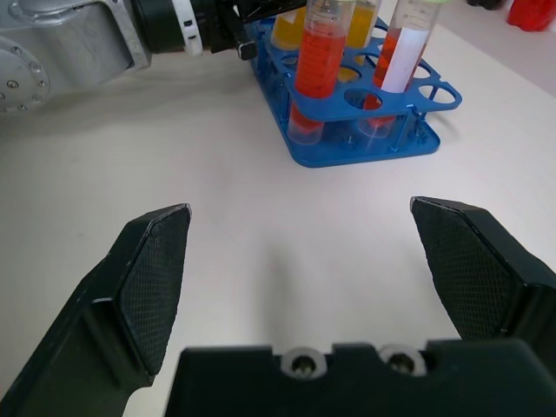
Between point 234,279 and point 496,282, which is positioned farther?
point 234,279

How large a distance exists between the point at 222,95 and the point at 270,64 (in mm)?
49

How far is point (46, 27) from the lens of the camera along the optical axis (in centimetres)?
18.9

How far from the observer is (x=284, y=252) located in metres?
0.197

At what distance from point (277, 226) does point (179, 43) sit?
150 millimetres

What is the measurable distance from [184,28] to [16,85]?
0.112 m

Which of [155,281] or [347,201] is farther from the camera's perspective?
[347,201]

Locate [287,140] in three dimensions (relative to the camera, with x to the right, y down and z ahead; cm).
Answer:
(1.0, -5.2, 26.1)

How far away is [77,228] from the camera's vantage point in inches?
7.49

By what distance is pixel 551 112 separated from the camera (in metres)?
0.348

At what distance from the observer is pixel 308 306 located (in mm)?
176

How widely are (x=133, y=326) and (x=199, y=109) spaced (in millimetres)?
241

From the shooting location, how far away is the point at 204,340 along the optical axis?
158mm

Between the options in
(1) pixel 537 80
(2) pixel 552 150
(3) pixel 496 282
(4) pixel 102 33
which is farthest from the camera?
(1) pixel 537 80

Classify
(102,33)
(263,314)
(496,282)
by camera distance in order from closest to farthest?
(496,282)
(263,314)
(102,33)

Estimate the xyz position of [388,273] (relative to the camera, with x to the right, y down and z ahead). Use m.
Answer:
(0.066, 0.037, 0.196)

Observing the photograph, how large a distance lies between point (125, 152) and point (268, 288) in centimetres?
13.9

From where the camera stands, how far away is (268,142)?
0.264 m

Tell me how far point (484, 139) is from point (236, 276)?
0.839 ft

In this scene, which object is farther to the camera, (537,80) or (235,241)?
(537,80)

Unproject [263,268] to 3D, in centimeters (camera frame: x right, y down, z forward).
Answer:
(-0.6, 3.3, 18.8)

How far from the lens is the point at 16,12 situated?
0.188 meters

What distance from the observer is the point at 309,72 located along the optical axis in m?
0.223
